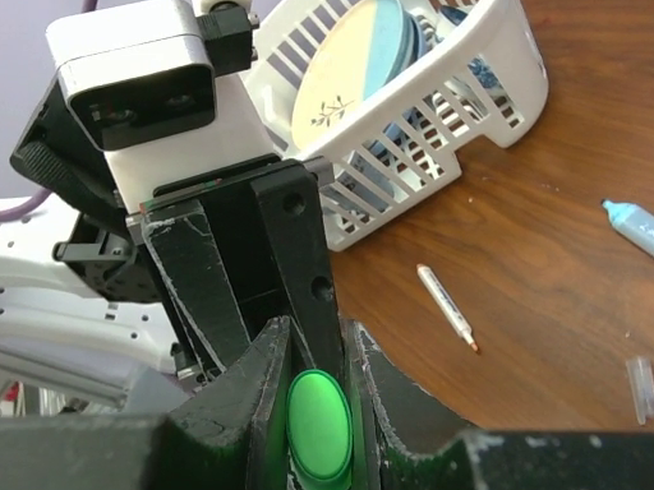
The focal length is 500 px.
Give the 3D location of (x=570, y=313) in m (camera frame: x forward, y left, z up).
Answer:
(0.394, -0.193, -0.054)

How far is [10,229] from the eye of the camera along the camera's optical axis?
0.325m

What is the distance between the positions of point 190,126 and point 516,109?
1.228 ft

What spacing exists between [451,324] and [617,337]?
139 mm

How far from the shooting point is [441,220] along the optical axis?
0.527m

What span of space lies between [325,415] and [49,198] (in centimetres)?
29.1

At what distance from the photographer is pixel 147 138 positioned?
17.6 cm

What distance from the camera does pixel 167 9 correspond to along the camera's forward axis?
0.147 metres

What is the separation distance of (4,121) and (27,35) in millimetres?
102

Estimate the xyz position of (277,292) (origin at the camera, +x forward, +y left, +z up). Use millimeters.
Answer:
(207, 20, -20)

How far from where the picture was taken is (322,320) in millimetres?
182

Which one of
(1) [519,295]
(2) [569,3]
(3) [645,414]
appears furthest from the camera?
(2) [569,3]

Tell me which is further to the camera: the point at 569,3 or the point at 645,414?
the point at 569,3

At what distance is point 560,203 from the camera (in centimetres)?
44.6

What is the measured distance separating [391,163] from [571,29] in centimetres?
22.9

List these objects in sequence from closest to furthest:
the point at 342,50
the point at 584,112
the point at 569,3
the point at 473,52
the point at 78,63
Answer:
the point at 78,63 → the point at 473,52 → the point at 584,112 → the point at 569,3 → the point at 342,50

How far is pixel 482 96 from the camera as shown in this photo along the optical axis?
1.437ft

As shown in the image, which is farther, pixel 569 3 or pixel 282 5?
pixel 282 5

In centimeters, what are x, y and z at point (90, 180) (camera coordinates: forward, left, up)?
(23.3, 11.0, 3.0)

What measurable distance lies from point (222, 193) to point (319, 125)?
1.564ft

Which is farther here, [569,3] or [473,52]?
[569,3]

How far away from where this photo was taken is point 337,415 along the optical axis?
113 mm

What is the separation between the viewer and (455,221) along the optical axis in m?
0.514
